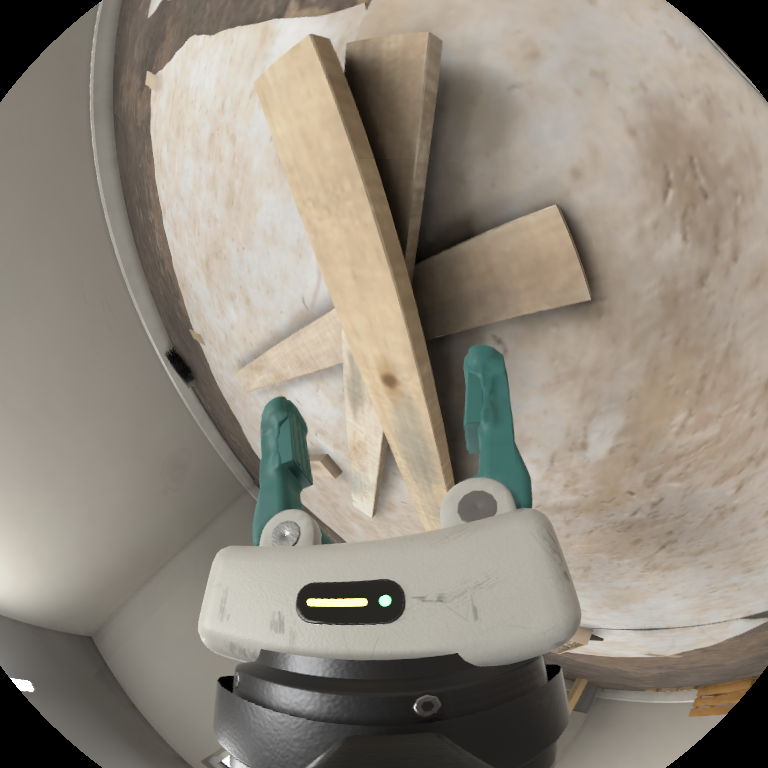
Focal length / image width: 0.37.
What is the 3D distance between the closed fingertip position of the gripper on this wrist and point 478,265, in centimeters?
9.6

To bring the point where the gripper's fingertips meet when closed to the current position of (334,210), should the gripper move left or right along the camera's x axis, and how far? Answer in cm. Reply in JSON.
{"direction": "left", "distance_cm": 2.3}

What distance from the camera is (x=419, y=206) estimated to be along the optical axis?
0.462ft

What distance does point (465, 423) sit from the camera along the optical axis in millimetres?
86

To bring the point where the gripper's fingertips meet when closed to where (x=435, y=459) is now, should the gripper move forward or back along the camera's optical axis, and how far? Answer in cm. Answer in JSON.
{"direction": "forward", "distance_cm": 9.8}

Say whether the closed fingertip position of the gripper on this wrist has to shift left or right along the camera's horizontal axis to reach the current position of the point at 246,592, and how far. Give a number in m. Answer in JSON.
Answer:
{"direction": "left", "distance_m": 0.025}

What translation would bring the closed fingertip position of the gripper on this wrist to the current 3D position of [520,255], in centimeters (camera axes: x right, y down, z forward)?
(7.5, -7.2, 0.9)

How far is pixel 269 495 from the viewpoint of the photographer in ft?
0.269

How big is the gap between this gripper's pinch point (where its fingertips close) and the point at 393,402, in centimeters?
8.1

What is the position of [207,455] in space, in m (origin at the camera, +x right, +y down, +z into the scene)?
(-1.304, 0.528, 1.801)

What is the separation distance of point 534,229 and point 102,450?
6.345 ft

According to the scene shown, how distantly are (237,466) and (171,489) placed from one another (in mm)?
631

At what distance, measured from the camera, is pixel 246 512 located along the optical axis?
223.2 cm

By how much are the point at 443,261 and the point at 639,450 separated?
0.657 ft

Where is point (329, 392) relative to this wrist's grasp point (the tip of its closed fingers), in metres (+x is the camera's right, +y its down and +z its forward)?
(-0.071, 0.008, 0.257)

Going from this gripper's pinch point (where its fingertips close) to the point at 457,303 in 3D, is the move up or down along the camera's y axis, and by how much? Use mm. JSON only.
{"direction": "up", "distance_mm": 55}

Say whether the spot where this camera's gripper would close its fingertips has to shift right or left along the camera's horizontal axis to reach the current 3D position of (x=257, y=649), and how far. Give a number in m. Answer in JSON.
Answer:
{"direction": "left", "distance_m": 0.020}

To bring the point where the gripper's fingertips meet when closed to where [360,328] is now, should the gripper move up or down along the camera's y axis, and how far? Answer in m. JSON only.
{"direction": "up", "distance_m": 0.037}

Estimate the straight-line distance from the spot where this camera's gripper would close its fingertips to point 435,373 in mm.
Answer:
130

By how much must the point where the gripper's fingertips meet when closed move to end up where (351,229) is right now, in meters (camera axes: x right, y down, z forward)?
(-0.014, -0.081, 0.006)
